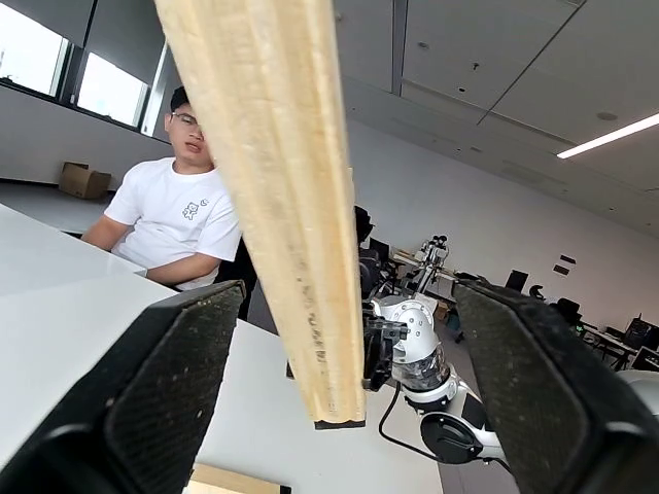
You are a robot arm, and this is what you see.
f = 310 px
Q1. Range to the spot at (341,393)? Tell me briefly.
A1. Close to 158 mm.

Q2. In this picture, how far from the camera is the spot at (314,324)? Answer in a sentence.
A2. I'd estimate 127 mm.

Q3. Which one is closer to the lens, the spot at (320,110) or the spot at (130,247), in this image? Tell me briefly.
A3. The spot at (320,110), by the look of it.

Q4. Along the viewing direction, how far away is the spot at (259,148)? Tell me briefly.
A4. Around 90 mm.

Q5. Which would the camera see as farther away: the spot at (167,207) or the spot at (257,447)? Answer in a sentence.
A5. The spot at (167,207) is more distant.

Q6. Tell me the distance between the spot at (130,247) and the spot at (320,110). Tell me briefly.
A6. approx 1281 mm

Q7. Please determine how far apart the spot at (341,393) and the spot at (314,324) are. Tell me briefly.
A7. 52 mm

